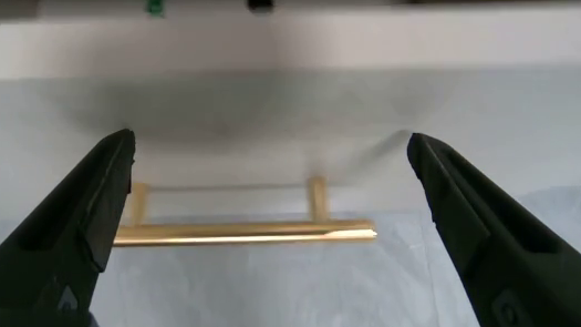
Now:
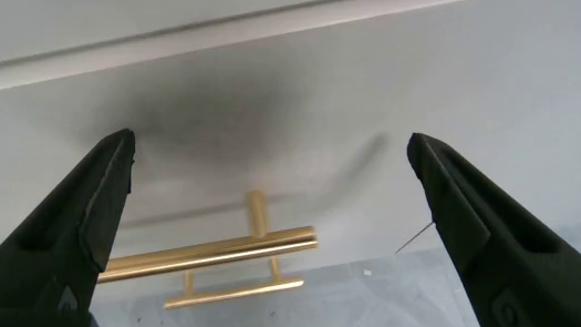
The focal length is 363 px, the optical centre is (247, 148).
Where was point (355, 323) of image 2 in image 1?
[330, 244]
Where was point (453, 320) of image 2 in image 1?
[415, 252]
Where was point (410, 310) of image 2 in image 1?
[379, 240]
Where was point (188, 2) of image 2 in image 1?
out of view
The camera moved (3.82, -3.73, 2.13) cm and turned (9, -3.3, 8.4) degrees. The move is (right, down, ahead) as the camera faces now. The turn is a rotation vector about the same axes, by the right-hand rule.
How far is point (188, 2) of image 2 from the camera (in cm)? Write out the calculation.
Match in image 1: out of view, so can't triangulate
Estimated depth ≈ 11.7 cm
